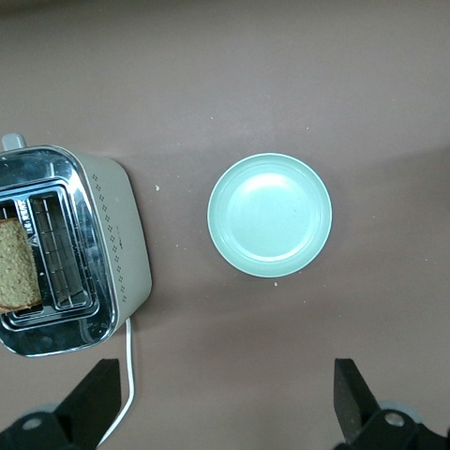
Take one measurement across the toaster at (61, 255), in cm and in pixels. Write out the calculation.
Actual size: about 24.4 cm
Edges: (30, 147), (87, 346)
Size in pixels = sqrt((87 - 30)^2 + (346 - 147)^2) = 207 px
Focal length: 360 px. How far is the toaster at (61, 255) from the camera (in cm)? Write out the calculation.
Distance = focal length * actual size / size in pixels = 360 * 24.4 / 207 = 42.4 cm
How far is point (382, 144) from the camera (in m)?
0.60
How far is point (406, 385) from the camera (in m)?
0.64
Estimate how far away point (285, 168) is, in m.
0.58
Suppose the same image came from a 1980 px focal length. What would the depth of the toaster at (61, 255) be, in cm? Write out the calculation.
Distance = focal length * actual size / size in pixels = 1980 * 24.4 / 207 = 233.4 cm
